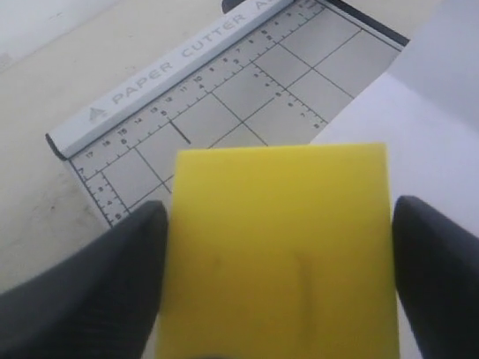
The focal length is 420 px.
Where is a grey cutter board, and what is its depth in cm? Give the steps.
Position in the image: (275, 88)
Opposite edges: (100, 219), (355, 18)
Size in the image = sqrt((355 - 100)^2 + (219 - 18)^2) = 325 px
True size: about 17.7 cm
Depth = focal length * true size / size in the image = 420 * 17.7 / 325 = 22.9 cm
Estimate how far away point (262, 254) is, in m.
0.084
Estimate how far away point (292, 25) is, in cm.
25.8
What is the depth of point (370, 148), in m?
0.118
